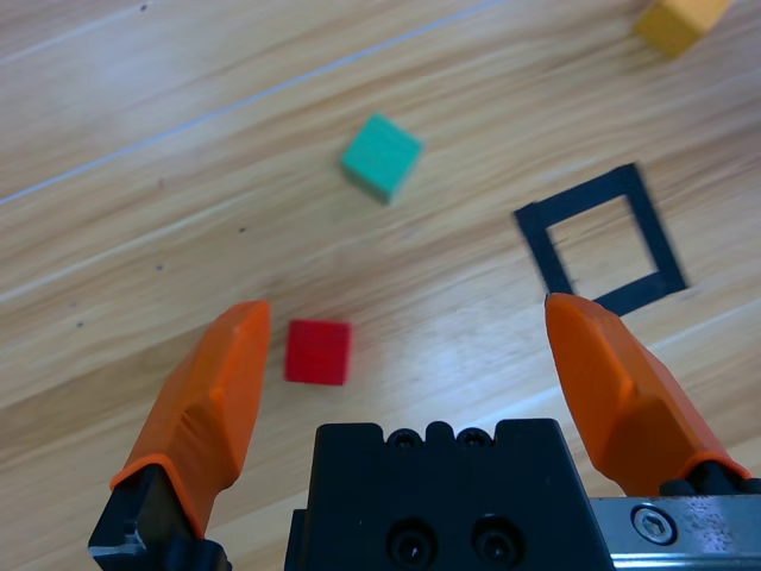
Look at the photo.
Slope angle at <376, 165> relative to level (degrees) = 1
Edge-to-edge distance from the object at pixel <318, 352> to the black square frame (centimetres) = 14.3
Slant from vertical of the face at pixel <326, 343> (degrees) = 88
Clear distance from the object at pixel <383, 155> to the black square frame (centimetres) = 8.4
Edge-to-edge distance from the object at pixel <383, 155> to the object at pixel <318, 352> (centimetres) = 8.5
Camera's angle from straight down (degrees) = 3
